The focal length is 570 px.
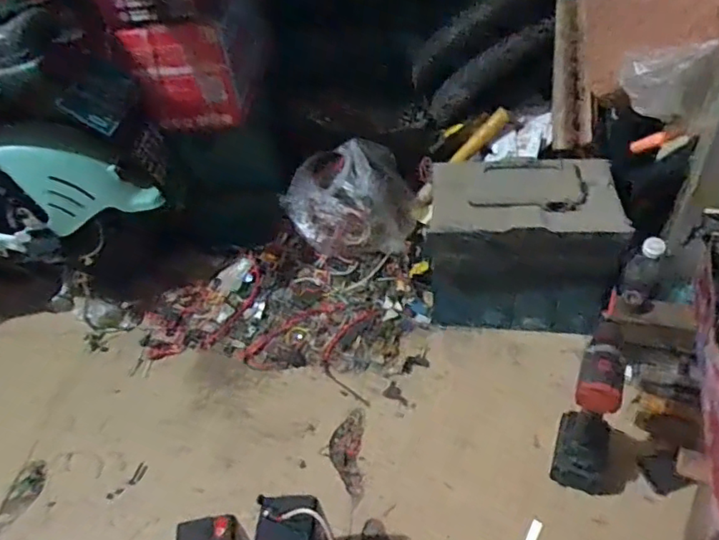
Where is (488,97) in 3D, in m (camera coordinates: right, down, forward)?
(0.275, -0.366, 1.209)

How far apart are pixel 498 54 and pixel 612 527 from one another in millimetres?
896

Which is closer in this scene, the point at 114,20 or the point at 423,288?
the point at 114,20

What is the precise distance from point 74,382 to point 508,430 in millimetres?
844

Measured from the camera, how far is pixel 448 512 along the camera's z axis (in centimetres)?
87.8

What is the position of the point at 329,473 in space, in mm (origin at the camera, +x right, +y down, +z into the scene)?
(-49, 335, 940)

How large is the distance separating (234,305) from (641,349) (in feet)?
2.573

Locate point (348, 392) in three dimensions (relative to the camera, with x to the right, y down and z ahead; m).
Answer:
(-0.020, 0.224, 1.048)

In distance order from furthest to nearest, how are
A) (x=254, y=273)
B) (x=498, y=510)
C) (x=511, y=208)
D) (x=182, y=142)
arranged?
(x=254, y=273), (x=182, y=142), (x=511, y=208), (x=498, y=510)

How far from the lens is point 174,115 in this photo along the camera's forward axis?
1095 mm

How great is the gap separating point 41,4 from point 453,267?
2.774 feet

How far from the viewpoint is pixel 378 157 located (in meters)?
1.185

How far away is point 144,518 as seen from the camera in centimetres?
92.0

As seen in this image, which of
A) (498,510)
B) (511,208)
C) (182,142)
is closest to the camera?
(498,510)

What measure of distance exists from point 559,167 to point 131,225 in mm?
789

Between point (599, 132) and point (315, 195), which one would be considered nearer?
point (599, 132)

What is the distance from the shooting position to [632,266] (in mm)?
930

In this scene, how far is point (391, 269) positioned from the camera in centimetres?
122.4

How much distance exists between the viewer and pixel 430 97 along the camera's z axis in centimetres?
123.8

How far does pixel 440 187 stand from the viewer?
1006 mm

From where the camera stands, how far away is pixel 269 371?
3.621 ft

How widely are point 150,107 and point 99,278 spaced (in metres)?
0.357
